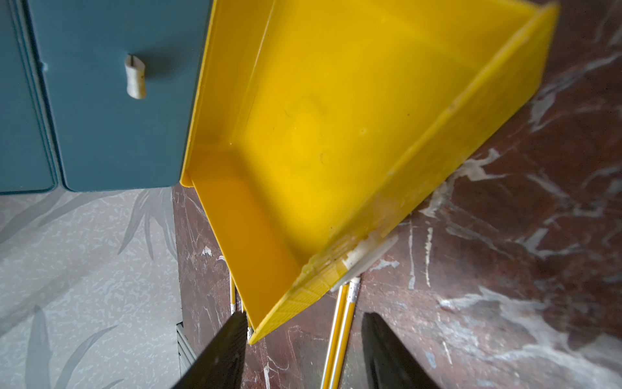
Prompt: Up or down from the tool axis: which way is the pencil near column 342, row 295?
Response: Down

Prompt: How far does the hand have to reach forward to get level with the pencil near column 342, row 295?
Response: 54mm

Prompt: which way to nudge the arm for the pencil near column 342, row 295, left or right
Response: Right

